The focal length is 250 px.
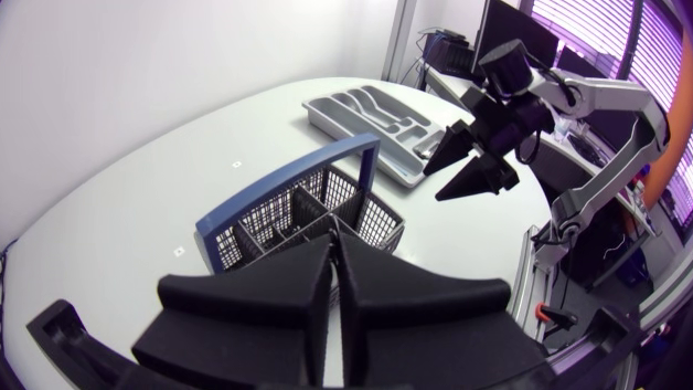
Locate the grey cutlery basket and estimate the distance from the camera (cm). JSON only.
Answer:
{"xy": [281, 220], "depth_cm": 36.8}

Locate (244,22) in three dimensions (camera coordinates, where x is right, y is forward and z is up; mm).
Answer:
(-292, 552, 493)

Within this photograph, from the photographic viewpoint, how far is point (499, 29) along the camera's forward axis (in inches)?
34.48

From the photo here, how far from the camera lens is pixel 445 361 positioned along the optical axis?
0.107 feet

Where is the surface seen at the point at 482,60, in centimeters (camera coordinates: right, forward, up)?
(19.3, 27.3, 18.2)

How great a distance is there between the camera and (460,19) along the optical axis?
5.210ft

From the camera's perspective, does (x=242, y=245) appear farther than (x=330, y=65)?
No

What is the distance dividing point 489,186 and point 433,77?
1246 mm

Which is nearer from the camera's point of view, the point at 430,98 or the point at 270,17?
the point at 270,17

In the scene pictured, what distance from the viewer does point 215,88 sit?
2.038 ft

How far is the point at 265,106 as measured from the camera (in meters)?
0.689

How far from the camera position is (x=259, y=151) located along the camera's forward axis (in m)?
0.544

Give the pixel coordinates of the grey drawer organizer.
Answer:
[368,112]

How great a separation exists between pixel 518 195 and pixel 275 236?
62.6 centimetres

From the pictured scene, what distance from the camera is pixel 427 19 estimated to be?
1458 millimetres

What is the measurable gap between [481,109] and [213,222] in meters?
0.293

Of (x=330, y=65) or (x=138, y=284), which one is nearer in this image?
(x=138, y=284)

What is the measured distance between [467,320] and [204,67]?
2.466 feet

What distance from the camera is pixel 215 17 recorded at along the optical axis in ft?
1.539
